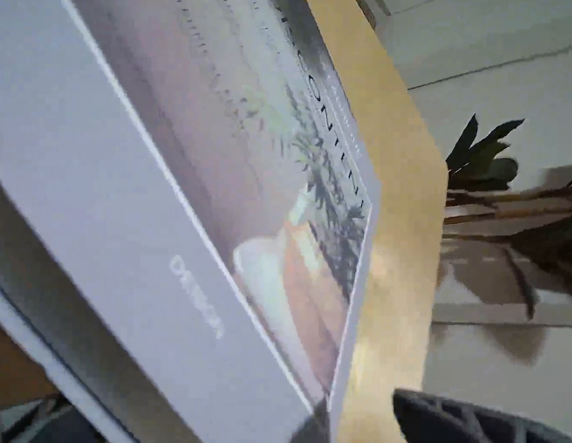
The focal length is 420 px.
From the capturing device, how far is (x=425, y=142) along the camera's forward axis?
0.590 metres

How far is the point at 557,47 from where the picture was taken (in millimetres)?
1800

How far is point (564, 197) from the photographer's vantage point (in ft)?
3.724

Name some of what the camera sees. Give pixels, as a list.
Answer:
- lavender-grey book (72, 117)

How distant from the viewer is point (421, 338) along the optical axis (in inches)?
20.02

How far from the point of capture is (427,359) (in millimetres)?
1486

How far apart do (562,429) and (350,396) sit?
46.37 inches

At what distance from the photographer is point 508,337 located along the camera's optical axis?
1.373m

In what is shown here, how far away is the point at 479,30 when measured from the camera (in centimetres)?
192.8

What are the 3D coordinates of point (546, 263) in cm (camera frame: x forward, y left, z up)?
(115.5, -74.6, -11.0)

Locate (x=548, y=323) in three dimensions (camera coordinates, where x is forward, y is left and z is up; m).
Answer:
(1.290, -0.858, -0.316)

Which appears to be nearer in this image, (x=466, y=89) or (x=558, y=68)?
(x=558, y=68)

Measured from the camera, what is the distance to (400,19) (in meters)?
2.353

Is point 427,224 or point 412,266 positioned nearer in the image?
point 412,266

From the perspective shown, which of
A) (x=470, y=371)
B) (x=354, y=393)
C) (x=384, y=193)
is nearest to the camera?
(x=354, y=393)

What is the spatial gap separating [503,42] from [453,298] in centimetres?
125.4

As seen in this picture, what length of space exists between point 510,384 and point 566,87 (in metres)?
1.255

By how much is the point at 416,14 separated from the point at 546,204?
1527mm
